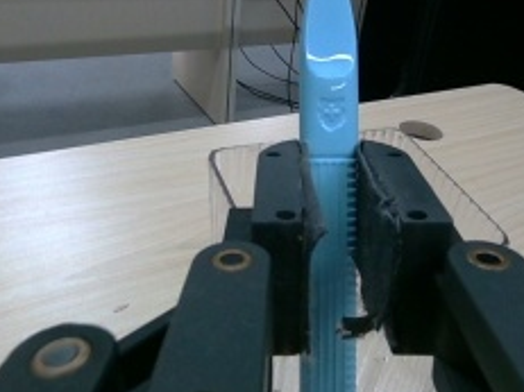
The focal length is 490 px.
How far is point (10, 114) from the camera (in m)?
2.032
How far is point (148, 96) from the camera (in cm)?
234.8
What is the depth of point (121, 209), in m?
0.383
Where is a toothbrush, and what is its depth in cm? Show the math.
Position in the image: (327, 78)
Edge pixels: (307, 147), (355, 147)
Size in the image = 355 - 307 = 48 px
Actual size: about 1.0 cm
Depth = focal length * actual size / size in the image = 490 * 1.0 / 48 = 10.2 cm
